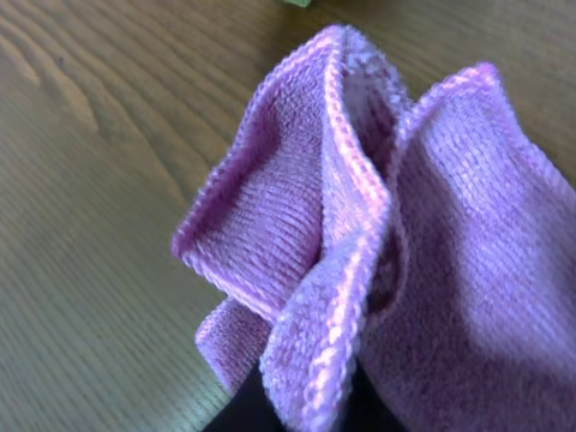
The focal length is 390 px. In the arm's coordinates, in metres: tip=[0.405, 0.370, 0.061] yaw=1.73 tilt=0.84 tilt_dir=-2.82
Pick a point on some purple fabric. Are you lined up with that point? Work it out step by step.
Purple fabric: pixel (509, 322)
Spot straight below the gripper: (333, 365)
Error right in the image ≈ 0.062 m
Error up in the image ≈ 0.013 m
Image right, in the arm's axes = (cos(yaw), sin(yaw)) = (cos(1.73), sin(1.73)) = (-0.159, 0.987)
Image up, in the arm's axes = (-sin(yaw), cos(yaw)) = (-0.987, -0.159)
Move = error right · image right + error up · image up = 0.062 · (-0.159, 0.987) + 0.013 · (-0.987, -0.159) = (-0.023, 0.059) m
New position = tip + move = (0.405, 0.370) + (-0.023, 0.059) = (0.382, 0.429) m
Distance to move = √((-0.023)² + 0.059²) = 0.063 m
Lined up (within 0.02 m)? 0.063 ≥ 0.02, so no
